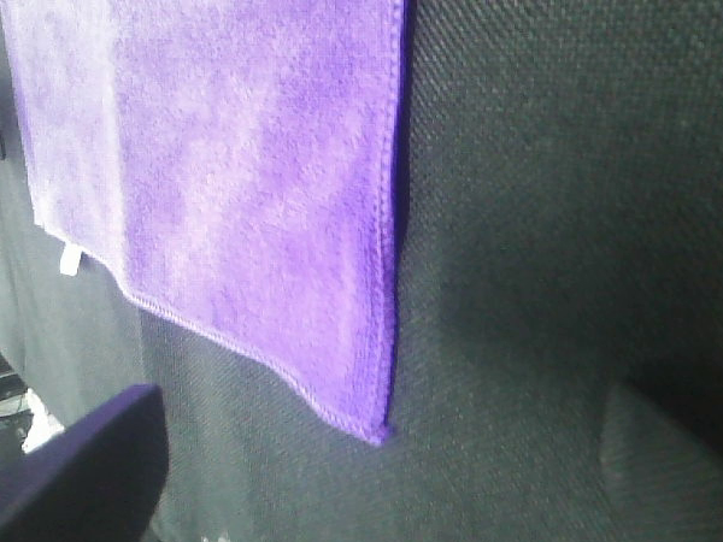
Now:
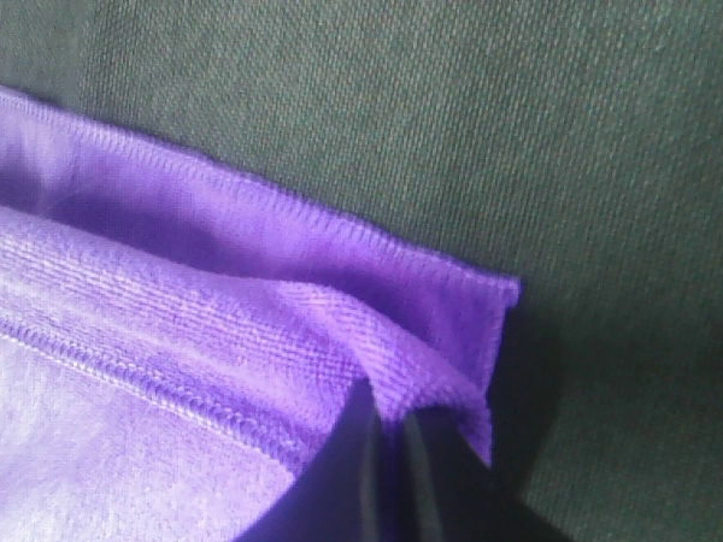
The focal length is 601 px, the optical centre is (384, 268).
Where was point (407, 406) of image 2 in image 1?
moved
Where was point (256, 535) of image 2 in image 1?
on the gripper
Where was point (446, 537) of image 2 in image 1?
on the gripper
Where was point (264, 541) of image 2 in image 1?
on the gripper
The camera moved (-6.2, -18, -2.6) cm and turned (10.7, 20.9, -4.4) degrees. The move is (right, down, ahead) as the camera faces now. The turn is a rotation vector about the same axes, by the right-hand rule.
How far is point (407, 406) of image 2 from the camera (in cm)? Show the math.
In image 1: it moved, so can't triangulate
Depth by eye ≈ 10.2 cm
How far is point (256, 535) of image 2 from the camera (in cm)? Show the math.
In image 1: it moves with the camera, so can't triangulate
Depth by eye ≈ 6.8 cm
